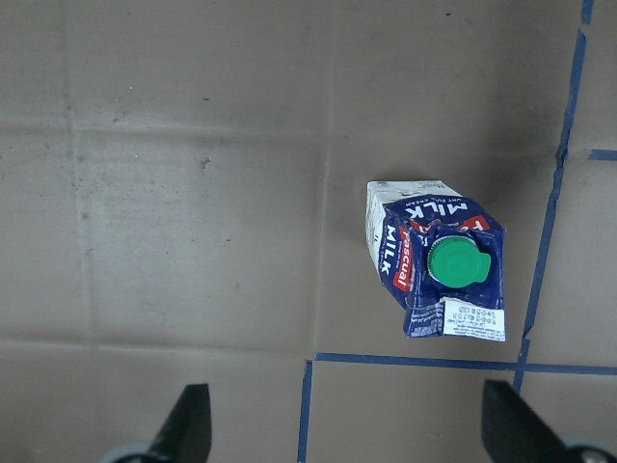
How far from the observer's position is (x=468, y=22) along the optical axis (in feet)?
1.36

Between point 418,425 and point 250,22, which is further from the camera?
point 418,425

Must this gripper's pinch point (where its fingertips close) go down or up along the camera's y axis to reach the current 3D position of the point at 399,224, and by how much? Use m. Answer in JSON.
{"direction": "up", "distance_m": 0.063}

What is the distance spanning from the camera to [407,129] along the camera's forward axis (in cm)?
43.9

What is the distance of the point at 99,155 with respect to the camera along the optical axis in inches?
17.63

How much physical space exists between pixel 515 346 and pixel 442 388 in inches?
3.66

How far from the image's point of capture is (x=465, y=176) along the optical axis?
1.476 feet

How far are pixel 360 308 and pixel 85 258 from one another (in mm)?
297

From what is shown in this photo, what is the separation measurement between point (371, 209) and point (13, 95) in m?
0.36

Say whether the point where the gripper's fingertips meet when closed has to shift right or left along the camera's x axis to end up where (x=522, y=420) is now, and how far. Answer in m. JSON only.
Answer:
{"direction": "right", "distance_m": 0.044}

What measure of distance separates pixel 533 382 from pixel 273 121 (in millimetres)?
407

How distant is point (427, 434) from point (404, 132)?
0.35 m

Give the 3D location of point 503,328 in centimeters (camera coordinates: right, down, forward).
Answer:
(12.0, 6.0, 27.9)

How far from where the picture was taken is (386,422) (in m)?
0.52

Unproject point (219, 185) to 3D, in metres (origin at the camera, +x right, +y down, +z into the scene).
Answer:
(-0.092, -0.046, 0.454)

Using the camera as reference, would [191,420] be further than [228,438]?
No

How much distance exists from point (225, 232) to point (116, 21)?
0.22 metres

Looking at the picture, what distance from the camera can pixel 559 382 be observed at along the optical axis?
0.51m

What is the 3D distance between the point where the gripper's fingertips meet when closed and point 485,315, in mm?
157

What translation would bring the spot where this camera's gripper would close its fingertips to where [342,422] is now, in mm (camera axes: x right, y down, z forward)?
(26, 164, 360)

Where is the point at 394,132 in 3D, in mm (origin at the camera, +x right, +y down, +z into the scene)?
(83, -97, 440)

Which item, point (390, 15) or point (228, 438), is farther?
point (228, 438)

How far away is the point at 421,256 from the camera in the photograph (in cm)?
28.1

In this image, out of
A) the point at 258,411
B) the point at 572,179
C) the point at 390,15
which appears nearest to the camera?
the point at 390,15

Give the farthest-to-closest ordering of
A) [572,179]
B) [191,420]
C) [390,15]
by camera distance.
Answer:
[572,179], [390,15], [191,420]

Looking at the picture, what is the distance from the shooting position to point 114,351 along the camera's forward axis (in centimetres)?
50.1

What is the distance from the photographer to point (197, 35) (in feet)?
1.38
